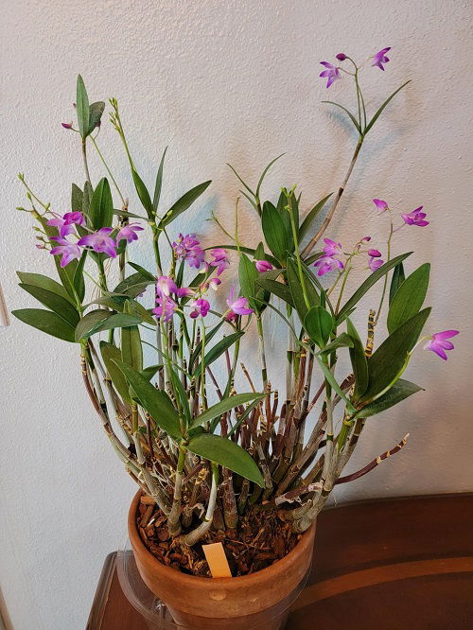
Please tell me how long the green leaf at 394,356 is.
approx. 8.3 centimeters
How far back from the lens is the pot rim?
approx. 63.5 centimeters
What's the grasp width for the plant tag?
approx. 1.7 centimeters
Report the depth value at the plant stem at 335,201.
approx. 67.4 centimeters
If I'm looking through this camera, how far away is the plant tag?
approx. 64.0 centimeters
Give the true size of the purple orchid flower at 100,242 along its longest axis.
approx. 2.7 centimeters
